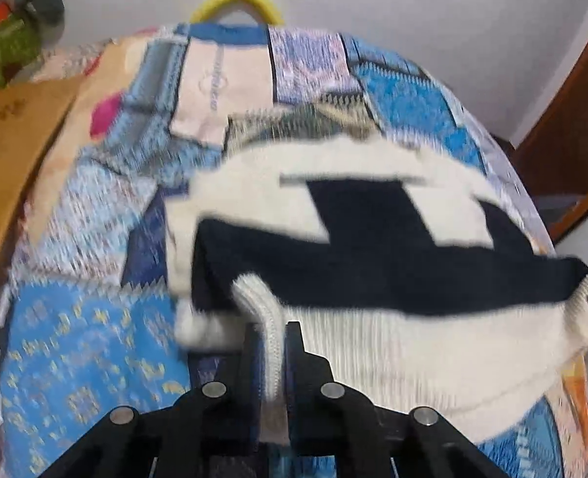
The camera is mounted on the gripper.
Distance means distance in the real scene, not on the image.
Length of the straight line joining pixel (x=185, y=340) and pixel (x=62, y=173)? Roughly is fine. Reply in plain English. Estimated: 293 millimetres.
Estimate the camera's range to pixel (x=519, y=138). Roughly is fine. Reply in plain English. It's 1794 millimetres away.
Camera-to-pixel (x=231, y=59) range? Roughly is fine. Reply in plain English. Roughly 490 millimetres.
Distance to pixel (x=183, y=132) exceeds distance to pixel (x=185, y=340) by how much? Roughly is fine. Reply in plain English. Close to 230 millimetres.
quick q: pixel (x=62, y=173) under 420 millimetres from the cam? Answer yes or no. yes
